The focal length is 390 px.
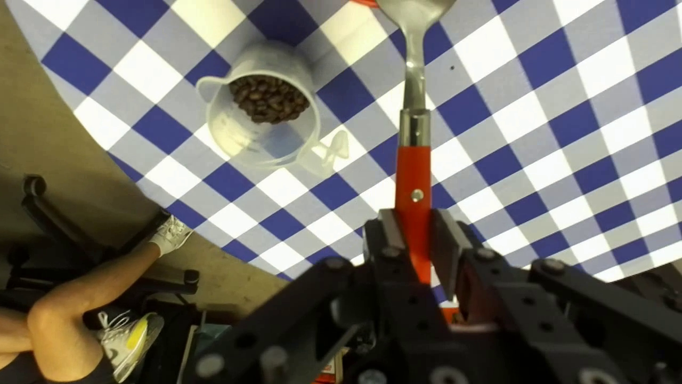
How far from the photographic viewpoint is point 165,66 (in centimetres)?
34.2

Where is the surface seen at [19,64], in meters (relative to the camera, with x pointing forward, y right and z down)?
(1.069, -0.877, -0.348)

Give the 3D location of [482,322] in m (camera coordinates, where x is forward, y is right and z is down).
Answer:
(0.107, 0.039, 0.036)

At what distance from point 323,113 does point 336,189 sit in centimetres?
9.9

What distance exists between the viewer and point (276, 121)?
34.7cm

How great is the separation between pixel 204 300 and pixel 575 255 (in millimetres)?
1619

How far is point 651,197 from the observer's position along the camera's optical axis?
46.9cm

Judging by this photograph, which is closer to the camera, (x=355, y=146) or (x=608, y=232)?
(x=355, y=146)

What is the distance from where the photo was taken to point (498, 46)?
340mm

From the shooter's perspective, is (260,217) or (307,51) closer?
(307,51)

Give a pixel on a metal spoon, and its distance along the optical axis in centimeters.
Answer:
(414, 170), 16.1 centimeters

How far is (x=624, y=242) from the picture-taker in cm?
52.2

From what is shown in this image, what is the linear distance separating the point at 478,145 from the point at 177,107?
0.993 ft

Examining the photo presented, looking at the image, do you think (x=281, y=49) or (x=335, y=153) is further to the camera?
(x=335, y=153)

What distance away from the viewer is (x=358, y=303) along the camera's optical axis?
121mm

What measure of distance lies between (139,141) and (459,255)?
36.3cm

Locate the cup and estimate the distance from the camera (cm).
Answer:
(234, 130), 32.6 cm

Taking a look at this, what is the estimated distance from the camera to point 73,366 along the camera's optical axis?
3.317 ft

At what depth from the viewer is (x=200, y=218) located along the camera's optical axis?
0.47 meters
